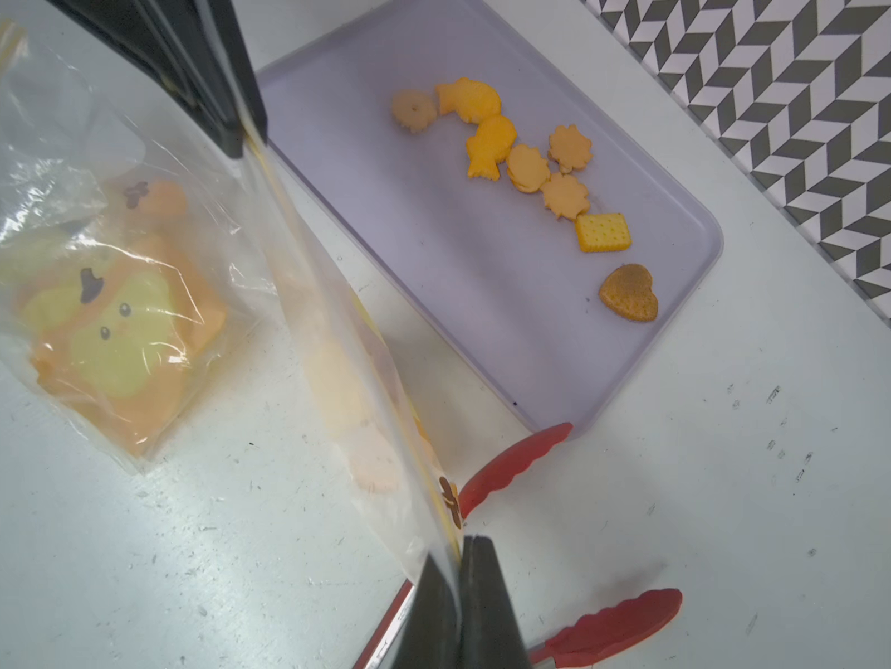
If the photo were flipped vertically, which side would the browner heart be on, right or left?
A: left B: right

B: right

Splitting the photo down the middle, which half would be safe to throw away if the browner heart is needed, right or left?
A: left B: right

A: left

